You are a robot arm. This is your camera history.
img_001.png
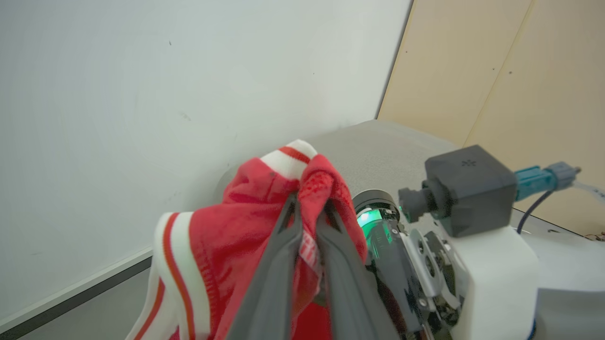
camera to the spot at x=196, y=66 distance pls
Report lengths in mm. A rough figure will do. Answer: 549
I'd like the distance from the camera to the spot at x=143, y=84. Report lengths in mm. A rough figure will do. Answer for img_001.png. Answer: 477
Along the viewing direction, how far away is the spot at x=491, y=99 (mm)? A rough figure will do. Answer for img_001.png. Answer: 1165
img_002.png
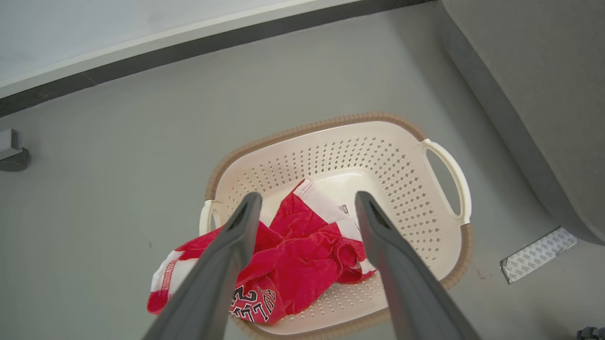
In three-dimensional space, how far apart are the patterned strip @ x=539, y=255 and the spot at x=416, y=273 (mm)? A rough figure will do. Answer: 553
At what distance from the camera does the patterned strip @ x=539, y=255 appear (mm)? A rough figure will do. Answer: 413
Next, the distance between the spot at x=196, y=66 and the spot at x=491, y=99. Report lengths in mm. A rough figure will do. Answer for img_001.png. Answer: 1393
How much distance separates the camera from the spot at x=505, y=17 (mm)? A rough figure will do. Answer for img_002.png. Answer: 338
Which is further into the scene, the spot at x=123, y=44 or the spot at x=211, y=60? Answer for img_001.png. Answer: spot at x=211, y=60
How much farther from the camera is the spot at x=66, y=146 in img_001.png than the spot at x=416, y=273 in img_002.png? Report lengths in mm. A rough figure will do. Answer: 348
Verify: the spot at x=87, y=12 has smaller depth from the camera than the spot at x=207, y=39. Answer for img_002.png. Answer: yes
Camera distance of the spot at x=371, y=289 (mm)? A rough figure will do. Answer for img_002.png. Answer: 317
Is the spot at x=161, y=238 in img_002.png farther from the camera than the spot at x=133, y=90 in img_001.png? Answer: no
